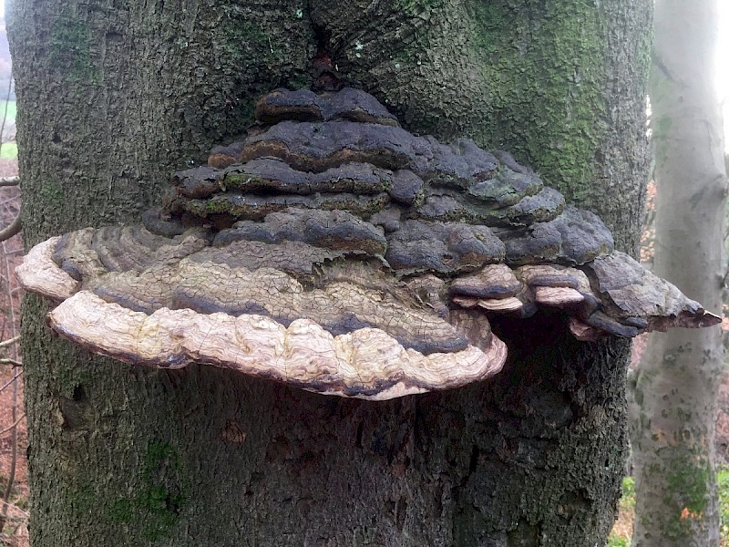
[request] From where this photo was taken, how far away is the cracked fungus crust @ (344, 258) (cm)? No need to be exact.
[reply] Roughly 62 centimeters.
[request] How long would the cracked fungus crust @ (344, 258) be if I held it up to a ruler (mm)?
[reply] Roughly 570 millimeters.
